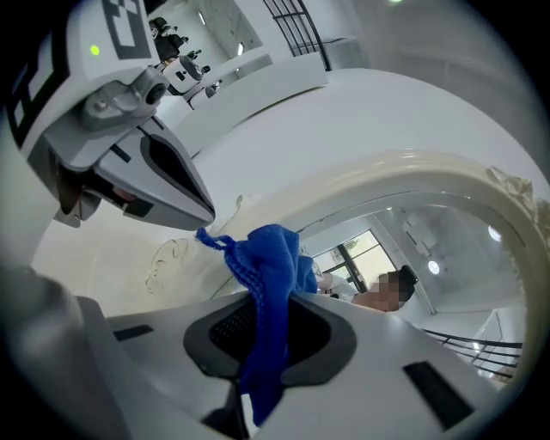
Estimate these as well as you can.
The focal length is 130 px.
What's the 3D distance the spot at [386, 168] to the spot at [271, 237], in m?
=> 0.143 metres
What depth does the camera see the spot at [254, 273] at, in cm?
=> 9.2 centimetres
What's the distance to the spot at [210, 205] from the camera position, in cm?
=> 11.9 centimetres
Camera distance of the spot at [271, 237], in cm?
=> 9.6 centimetres
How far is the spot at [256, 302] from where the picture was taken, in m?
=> 0.084 metres
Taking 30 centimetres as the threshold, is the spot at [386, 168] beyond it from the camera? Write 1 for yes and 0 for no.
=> 0
